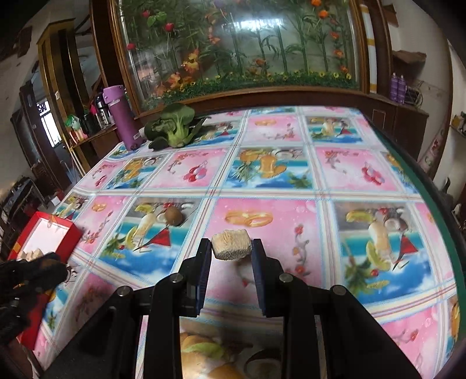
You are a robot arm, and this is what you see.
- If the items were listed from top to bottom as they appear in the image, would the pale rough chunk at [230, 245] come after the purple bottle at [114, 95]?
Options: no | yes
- yes
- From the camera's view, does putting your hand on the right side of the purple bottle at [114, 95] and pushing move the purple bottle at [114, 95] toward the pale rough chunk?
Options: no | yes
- no
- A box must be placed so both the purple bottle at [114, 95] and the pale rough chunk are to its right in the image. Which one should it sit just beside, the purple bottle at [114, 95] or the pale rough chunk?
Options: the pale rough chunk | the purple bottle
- the purple bottle
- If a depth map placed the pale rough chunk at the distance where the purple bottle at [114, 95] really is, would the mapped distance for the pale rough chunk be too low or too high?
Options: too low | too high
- too high
